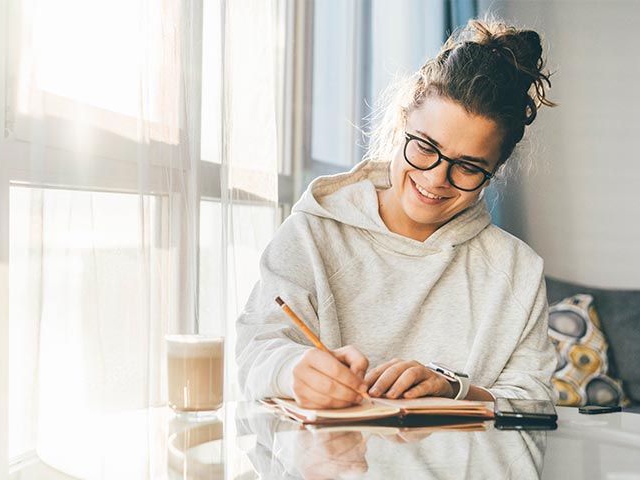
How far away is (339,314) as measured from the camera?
5.11 feet

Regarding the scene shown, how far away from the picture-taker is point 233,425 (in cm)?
103

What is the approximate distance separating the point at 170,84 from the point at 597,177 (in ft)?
8.12

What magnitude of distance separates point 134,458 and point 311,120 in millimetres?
2351

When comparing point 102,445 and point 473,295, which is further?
point 473,295

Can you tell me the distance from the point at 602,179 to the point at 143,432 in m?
3.04

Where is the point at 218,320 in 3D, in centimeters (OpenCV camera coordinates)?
(-23, 18, 198)

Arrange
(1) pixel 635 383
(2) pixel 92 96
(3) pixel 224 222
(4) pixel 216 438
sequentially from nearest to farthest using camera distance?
(4) pixel 216 438 < (2) pixel 92 96 < (3) pixel 224 222 < (1) pixel 635 383

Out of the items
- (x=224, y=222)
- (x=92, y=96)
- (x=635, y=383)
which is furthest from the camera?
(x=635, y=383)

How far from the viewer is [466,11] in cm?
361

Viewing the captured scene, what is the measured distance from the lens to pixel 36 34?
1268 millimetres

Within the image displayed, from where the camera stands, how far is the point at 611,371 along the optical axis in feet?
10.2

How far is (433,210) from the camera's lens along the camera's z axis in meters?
1.56

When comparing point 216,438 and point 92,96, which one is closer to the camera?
point 216,438

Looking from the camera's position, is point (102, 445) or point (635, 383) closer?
point (102, 445)

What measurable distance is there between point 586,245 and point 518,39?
2.24 m

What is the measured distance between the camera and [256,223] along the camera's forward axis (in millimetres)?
2296

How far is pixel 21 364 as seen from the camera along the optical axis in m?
1.26

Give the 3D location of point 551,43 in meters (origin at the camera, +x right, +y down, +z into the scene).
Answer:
(1.00, -0.85, 3.76)

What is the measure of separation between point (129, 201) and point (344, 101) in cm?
189

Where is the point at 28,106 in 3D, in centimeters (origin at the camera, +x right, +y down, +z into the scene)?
(-43, -19, 127)

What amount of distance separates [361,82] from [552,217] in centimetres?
102

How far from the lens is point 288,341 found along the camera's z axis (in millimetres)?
1275
